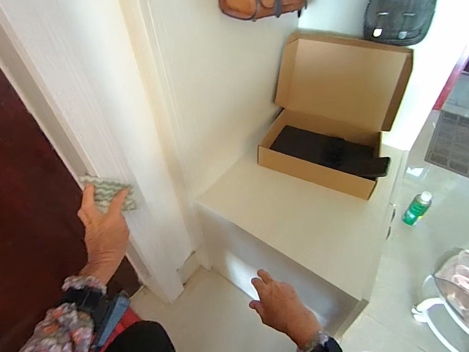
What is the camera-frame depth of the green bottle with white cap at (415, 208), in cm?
108.4
